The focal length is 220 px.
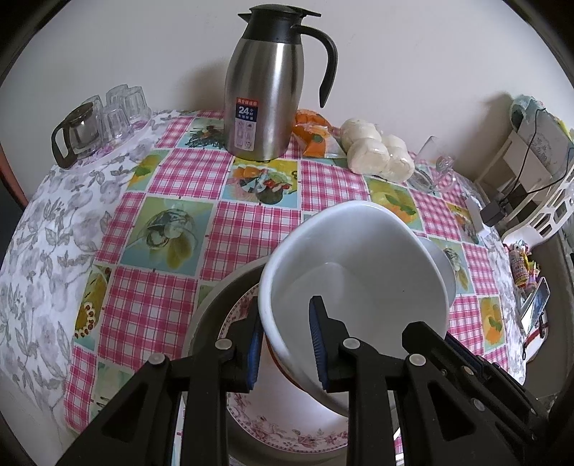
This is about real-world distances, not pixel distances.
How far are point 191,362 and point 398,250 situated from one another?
5.31 inches

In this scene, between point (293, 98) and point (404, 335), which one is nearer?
point (404, 335)

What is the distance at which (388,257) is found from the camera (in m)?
0.141

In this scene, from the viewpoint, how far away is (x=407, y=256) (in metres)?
0.131

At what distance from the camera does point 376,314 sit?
151 millimetres

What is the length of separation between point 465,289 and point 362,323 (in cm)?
33.0

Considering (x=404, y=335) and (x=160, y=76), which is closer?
(x=404, y=335)

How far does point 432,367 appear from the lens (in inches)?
2.26

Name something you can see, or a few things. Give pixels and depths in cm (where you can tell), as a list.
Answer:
- table [172, 215]: 28.2 cm
- white rack [538, 179]

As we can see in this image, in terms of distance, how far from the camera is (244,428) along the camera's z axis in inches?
5.01

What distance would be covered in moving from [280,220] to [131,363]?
0.272m

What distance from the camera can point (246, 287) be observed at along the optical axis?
0.194 meters

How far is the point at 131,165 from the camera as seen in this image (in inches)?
12.49

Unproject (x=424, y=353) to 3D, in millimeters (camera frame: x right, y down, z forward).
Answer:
(75, 58, 92)

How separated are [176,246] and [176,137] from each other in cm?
26.3

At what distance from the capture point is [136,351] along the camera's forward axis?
18.7 cm

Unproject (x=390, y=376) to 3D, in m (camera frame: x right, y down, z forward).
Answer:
(0.038, 0.047, 0.063)

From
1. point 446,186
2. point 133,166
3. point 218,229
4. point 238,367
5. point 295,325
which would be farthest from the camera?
point 446,186
